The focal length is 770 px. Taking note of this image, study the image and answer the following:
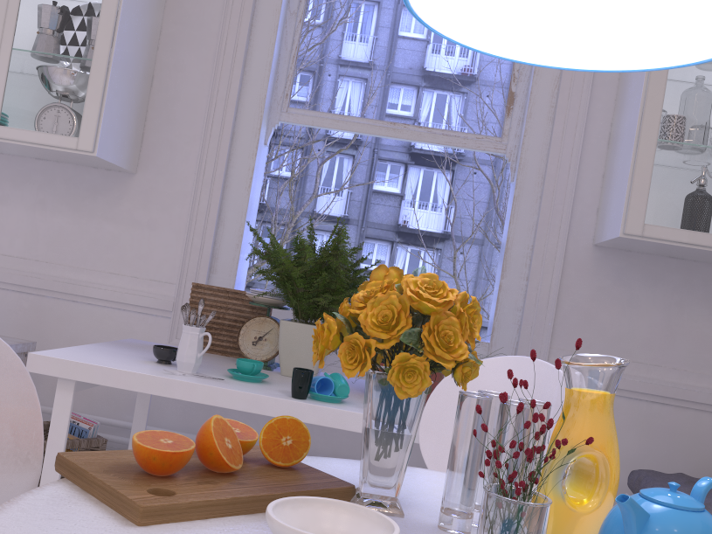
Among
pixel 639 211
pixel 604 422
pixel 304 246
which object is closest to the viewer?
pixel 604 422

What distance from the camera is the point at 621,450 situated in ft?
9.48

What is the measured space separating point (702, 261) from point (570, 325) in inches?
21.1

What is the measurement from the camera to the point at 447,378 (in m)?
1.79

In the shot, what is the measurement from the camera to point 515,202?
2.99m

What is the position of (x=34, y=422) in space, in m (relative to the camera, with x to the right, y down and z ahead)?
(-0.41, 0.20, 0.99)

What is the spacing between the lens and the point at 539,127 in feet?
9.83

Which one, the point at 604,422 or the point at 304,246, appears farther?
the point at 304,246

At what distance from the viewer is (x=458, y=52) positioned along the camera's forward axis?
314cm

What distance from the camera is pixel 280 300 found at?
2548 millimetres

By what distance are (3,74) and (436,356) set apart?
2325 mm

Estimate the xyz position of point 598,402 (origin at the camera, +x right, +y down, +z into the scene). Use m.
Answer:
(0.32, 0.18, 1.01)

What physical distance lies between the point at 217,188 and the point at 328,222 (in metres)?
3.35

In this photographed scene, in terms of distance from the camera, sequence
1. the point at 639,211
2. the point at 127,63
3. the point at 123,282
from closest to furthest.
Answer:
the point at 639,211
the point at 127,63
the point at 123,282

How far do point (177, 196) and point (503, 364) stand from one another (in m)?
1.76

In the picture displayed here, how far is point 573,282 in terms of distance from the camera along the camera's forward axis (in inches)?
115

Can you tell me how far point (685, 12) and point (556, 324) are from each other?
1.70 metres

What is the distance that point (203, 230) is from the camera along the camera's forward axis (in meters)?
3.05

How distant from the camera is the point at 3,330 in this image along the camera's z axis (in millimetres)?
3099

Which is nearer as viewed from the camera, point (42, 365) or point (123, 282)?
point (42, 365)

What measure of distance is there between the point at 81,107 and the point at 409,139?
1252mm

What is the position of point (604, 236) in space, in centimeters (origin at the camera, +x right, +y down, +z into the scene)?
(88, -11, 275)

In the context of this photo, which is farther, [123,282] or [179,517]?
[123,282]
